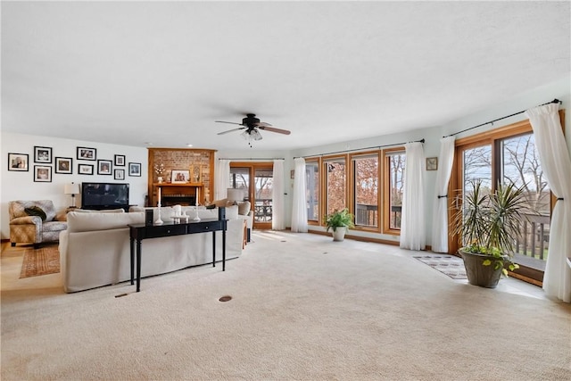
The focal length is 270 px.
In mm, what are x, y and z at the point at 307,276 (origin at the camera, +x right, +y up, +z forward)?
(303, -1186, 3697)

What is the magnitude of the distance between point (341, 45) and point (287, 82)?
0.92 meters

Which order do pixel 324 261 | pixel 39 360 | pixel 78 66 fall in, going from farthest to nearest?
pixel 324 261 > pixel 78 66 > pixel 39 360

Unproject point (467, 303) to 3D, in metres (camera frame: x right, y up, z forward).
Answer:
(1.91, -1.19, 2.81)

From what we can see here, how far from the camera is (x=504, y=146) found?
4082 mm

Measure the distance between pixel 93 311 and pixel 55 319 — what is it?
274 millimetres

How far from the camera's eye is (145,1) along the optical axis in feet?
5.74

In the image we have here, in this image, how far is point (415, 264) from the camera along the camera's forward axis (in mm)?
4363

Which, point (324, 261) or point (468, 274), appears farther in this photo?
point (324, 261)

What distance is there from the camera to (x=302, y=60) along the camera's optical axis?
2.57 m

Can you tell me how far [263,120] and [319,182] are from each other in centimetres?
339

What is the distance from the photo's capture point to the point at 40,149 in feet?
20.9

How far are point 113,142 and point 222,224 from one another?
515 centimetres

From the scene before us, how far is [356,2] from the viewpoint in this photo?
5.80ft

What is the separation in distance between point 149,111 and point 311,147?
15.2 feet

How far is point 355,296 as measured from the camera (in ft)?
9.78

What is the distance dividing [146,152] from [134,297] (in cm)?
617

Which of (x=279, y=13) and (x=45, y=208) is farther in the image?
(x=45, y=208)

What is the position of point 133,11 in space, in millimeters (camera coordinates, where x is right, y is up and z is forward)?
(-1053, 1241, 1849)

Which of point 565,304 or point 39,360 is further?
point 565,304

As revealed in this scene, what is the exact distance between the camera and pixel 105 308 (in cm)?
266

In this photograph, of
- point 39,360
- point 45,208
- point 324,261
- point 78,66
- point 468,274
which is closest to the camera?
point 39,360

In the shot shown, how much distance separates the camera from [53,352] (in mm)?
1909
